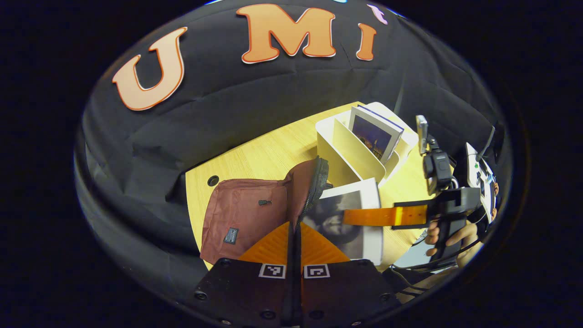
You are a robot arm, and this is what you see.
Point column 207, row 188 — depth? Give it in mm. 507 millimetres
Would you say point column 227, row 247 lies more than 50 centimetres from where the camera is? No
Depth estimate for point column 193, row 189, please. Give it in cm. 51.1 centimetres
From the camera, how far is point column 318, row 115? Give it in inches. 28.7 inches
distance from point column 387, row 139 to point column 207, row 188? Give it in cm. 64.4 centimetres
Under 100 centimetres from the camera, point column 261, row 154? Yes
